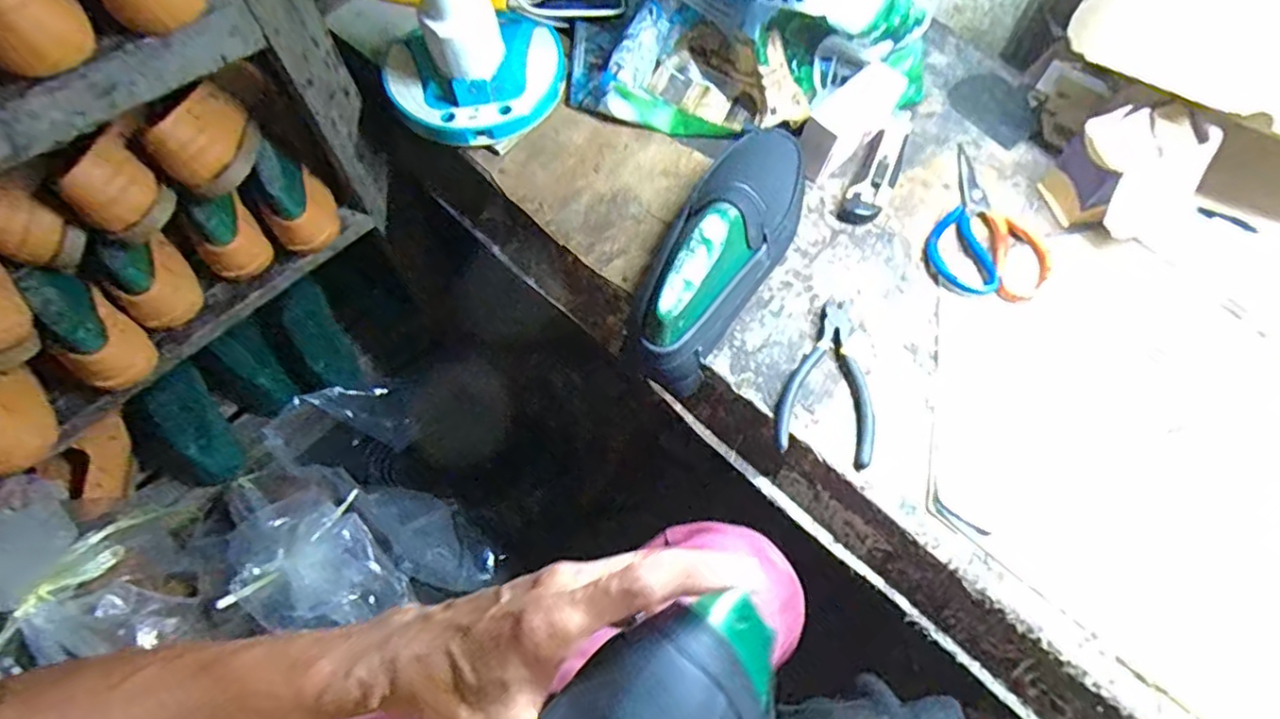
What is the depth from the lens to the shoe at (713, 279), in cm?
53.4
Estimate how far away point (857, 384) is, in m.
0.516
